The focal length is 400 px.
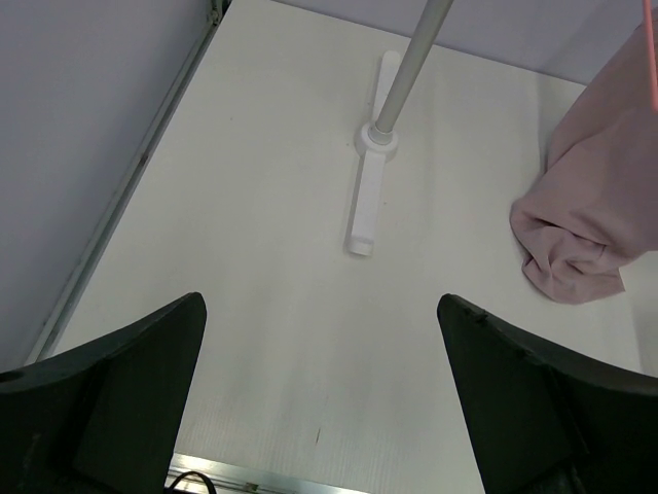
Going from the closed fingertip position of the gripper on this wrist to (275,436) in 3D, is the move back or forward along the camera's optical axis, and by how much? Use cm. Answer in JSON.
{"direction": "forward", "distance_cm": 25.3}

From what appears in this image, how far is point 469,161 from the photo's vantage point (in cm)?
60.4

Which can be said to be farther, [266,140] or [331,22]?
[331,22]

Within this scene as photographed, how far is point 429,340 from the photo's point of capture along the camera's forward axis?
0.470 m

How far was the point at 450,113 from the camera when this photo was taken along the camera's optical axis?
2.110ft

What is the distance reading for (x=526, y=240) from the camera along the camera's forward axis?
1.757 feet

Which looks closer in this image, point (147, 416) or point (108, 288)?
point (147, 416)

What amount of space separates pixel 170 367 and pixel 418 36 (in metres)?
0.422

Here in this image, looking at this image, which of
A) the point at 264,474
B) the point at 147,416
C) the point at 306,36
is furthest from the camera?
the point at 306,36

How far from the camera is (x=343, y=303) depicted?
0.475 m

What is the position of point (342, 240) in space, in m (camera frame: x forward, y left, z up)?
(0.512, -0.016, 0.013)

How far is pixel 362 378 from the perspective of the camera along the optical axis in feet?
1.444

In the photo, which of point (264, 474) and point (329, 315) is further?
point (329, 315)

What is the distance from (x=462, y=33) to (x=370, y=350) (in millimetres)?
576

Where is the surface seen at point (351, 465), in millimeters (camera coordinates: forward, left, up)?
(401, -21, -216)

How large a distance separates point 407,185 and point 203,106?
315 millimetres

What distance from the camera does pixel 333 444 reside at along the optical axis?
407 millimetres

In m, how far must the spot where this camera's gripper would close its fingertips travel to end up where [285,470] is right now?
0.315

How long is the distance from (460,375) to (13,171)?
41.7cm

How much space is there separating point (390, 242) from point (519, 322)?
0.189 meters

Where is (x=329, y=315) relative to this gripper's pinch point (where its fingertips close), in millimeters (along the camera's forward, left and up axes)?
(316, -1, -56)

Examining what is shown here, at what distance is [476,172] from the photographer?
23.44 inches

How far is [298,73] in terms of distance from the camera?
24.85 inches

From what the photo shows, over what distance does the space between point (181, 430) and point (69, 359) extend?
14.04 inches

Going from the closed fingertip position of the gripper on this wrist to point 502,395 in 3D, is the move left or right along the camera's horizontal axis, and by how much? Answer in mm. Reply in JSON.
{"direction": "right", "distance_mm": 44}

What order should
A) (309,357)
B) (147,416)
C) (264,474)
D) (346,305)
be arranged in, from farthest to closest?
(346,305), (309,357), (264,474), (147,416)

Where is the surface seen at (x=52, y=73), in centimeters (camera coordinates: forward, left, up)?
(37.5, 26.3, 16.8)
